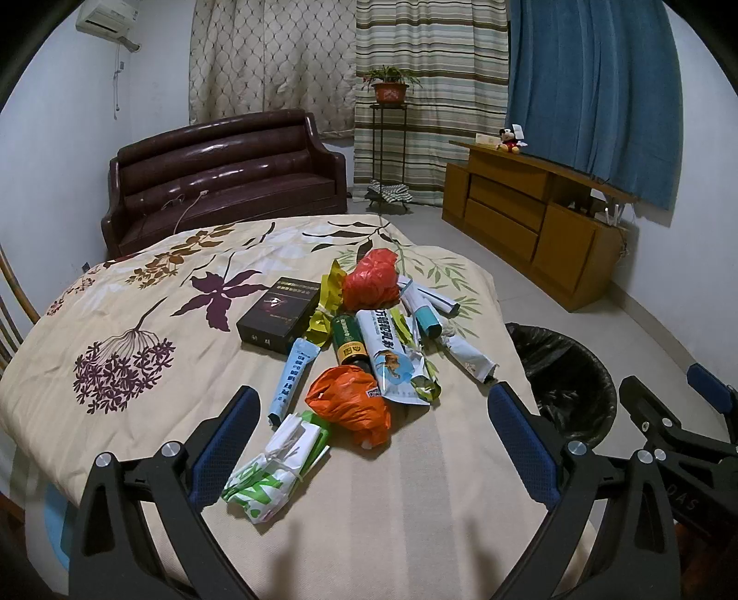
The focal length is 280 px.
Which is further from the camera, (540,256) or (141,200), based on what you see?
(141,200)

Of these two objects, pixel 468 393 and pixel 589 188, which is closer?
pixel 468 393

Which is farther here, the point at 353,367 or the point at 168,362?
the point at 168,362

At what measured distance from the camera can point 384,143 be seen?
7.062 feet

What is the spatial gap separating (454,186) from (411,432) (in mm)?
2104

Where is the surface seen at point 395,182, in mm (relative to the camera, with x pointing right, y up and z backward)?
(191, 1140, -2335)

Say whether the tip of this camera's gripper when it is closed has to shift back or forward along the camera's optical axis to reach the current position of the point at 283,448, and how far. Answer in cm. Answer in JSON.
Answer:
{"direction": "forward", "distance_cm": 2.0}

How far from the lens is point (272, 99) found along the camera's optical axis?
1917 millimetres

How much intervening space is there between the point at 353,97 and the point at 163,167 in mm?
1813

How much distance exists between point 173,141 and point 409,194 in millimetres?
2075

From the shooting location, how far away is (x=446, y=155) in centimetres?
216.7

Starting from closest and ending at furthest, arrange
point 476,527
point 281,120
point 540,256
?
point 476,527
point 540,256
point 281,120

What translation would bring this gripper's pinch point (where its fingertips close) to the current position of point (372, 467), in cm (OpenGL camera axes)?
(0.0, -6.7, -3.4)

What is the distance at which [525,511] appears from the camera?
12.9cm

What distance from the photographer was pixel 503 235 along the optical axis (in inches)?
63.30

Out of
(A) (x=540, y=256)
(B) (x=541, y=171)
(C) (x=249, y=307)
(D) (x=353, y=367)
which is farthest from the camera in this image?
(A) (x=540, y=256)

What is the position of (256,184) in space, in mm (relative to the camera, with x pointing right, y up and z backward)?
(-925, 998, -1951)

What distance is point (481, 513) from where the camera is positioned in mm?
134

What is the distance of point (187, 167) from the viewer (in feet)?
5.638

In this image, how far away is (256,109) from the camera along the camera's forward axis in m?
1.924

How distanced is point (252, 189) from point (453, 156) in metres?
1.693

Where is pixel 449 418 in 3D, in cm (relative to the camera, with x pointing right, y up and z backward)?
(5.6, -8.0, -19.4)

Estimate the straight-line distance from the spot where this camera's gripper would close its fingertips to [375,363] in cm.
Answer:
7.3

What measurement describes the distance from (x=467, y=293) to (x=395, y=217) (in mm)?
2092

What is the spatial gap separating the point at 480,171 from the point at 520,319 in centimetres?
101.7

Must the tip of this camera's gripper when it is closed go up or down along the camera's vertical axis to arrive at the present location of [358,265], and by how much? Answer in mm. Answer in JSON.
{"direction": "up", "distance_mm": 85}

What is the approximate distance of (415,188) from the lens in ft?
7.797
